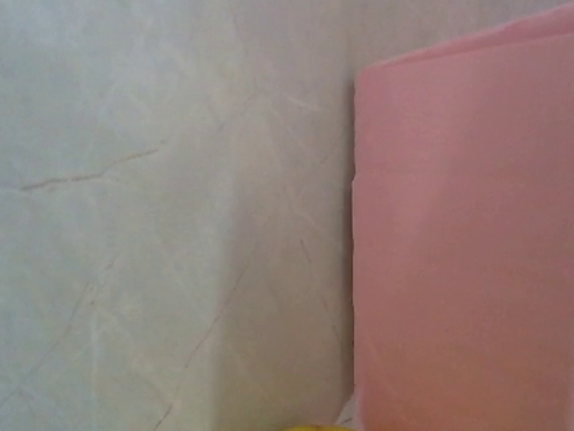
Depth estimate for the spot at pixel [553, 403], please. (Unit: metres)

around 0.061 metres

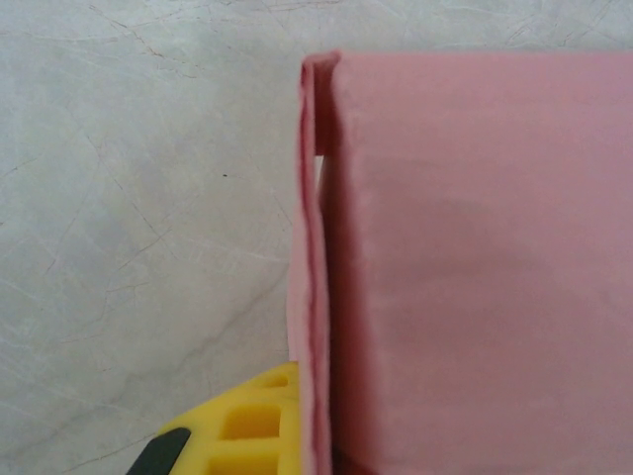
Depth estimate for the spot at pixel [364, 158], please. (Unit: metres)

around 0.137 metres

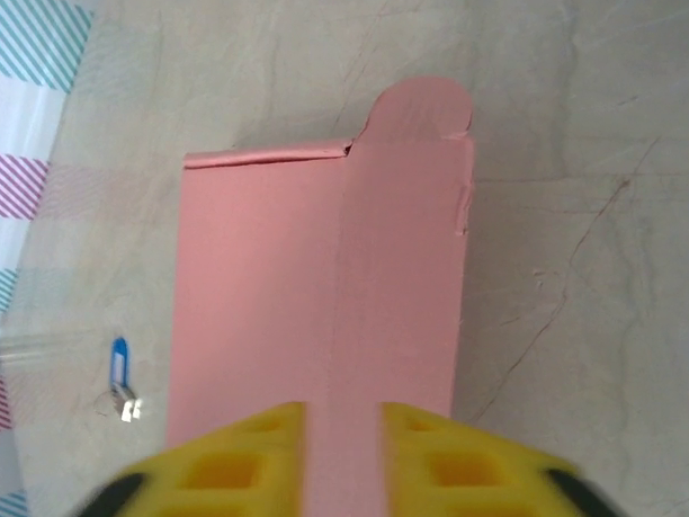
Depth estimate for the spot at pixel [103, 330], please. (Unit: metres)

around 0.364 metres

